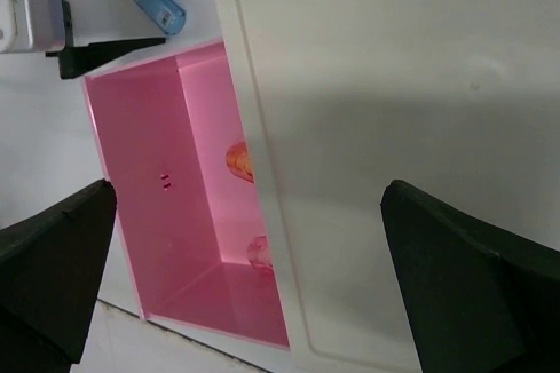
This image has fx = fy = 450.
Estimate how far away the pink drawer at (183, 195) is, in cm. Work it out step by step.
Physical size ≈ 16.3 cm
Endpoints: (153, 61), (213, 329)
Size in pixels = √((213 − 153)² + (329 − 61)²) = 275 px
Depth = focal length × physical size / size in pixels = 450 × 16.3 / 275 = 26.7 cm
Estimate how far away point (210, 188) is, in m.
0.313
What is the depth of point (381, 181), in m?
0.162
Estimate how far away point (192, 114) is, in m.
0.308
